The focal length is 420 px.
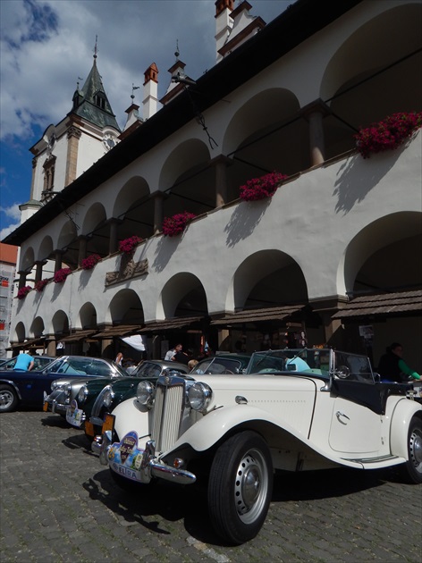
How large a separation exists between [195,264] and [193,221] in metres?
1.47

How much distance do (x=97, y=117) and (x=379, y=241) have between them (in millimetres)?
30966

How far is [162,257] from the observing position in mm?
14703

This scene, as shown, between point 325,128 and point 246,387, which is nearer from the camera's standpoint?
point 246,387

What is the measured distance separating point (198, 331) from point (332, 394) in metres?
9.83

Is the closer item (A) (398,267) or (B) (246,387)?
(B) (246,387)

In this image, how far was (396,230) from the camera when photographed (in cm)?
949

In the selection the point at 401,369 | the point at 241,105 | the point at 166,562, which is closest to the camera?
the point at 166,562

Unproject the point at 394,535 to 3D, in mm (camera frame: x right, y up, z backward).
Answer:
(1530, -2119, -3475)

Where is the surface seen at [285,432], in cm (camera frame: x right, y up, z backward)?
(63, -128, -354)

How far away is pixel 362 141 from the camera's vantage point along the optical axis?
904 centimetres

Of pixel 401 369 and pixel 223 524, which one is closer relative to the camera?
pixel 223 524

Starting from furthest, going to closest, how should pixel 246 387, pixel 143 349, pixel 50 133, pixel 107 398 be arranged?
pixel 50 133 > pixel 143 349 > pixel 107 398 > pixel 246 387

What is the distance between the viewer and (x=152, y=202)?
19.8 metres

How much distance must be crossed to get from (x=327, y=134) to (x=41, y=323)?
61.4 feet

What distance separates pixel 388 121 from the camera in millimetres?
8805

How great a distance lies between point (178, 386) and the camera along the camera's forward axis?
3.75m

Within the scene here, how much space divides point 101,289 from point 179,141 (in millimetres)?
7209

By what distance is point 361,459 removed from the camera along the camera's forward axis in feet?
13.9

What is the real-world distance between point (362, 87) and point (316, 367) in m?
10.7

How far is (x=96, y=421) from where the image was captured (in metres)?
4.83

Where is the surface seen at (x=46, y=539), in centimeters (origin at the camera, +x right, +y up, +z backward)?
(-126, -197, -319)

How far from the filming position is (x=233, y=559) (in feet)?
9.48
